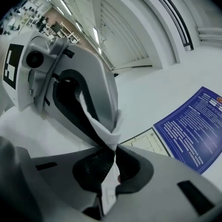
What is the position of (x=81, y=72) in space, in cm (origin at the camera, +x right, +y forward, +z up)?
(-3.4, 6.5, 4.2)

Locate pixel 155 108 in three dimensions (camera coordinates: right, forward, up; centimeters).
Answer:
(27.3, 36.0, 1.8)

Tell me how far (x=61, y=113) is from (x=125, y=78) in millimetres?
1389

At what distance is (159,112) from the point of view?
0.32 metres

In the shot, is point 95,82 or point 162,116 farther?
point 162,116

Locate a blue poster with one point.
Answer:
[201, 126]

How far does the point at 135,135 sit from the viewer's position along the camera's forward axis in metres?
0.32

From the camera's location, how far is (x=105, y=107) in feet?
0.24

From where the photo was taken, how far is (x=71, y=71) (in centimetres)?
6.6

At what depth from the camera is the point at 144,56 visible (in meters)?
1.16

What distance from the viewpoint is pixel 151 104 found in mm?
398

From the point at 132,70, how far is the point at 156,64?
0.83 metres

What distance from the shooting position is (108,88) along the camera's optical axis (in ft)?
0.22

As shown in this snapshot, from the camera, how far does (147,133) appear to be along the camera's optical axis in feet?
0.95

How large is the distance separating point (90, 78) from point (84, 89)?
0.01 meters

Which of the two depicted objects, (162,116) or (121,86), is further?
(121,86)

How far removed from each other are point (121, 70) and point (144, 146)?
3.39 meters

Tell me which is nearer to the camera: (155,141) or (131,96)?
(155,141)
